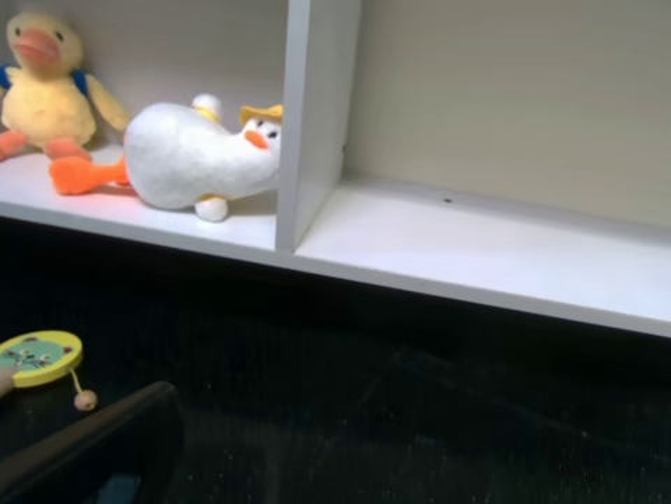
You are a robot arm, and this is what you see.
> In the picture, is moving to the white plush duck located at <201, 154> from the centre a move away from or towards the right edge?
Away from
> Should a stitched panorama frame go on the right or left edge to reveal more space on the small green rattle drum located at <18, 367>'s side of the gripper?
Left
> If a line-scan sensor read this frame column by column starting from the right edge, which would it capture first, the white plush duck located at <201, 154> or the yellow plush duck located at <32, 81>?
The white plush duck
> Would swinging the camera left bring the small green rattle drum located at <18, 367> closer to the middle of the image?
Yes
